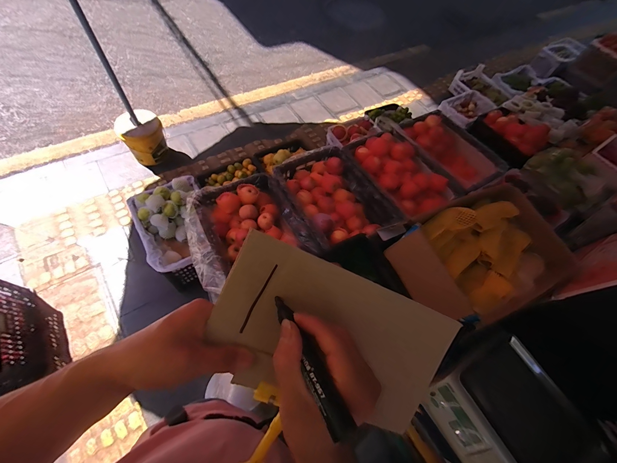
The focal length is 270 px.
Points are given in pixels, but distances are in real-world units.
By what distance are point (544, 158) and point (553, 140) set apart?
423 millimetres

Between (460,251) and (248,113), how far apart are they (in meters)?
1.951

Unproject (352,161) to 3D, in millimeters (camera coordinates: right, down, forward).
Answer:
(206, -327, 1254)

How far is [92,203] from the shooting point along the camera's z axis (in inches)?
66.23

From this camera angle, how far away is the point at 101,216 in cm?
163.3

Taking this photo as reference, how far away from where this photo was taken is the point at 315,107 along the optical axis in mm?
2349

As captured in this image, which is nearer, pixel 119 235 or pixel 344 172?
pixel 344 172

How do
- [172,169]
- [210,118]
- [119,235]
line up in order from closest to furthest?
[119,235] < [172,169] < [210,118]

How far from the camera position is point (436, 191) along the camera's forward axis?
4.012 ft

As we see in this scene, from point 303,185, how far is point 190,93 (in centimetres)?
184.1

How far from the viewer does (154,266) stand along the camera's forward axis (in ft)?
4.003

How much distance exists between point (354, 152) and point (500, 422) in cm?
113.7

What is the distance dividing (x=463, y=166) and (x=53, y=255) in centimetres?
227.5

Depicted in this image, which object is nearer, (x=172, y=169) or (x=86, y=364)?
(x=86, y=364)

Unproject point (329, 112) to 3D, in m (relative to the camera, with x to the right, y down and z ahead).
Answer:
(0.178, -1.030, 2.333)

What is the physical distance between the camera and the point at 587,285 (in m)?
0.709

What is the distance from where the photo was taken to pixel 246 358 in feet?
0.842

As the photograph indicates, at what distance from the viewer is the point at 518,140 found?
2041 millimetres

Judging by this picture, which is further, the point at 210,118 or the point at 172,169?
the point at 210,118

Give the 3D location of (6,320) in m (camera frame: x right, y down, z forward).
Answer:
(-1.342, 0.394, 1.196)

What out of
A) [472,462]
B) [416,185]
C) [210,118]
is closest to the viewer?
[472,462]

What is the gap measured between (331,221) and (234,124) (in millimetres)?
1495

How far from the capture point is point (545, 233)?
86.6 centimetres
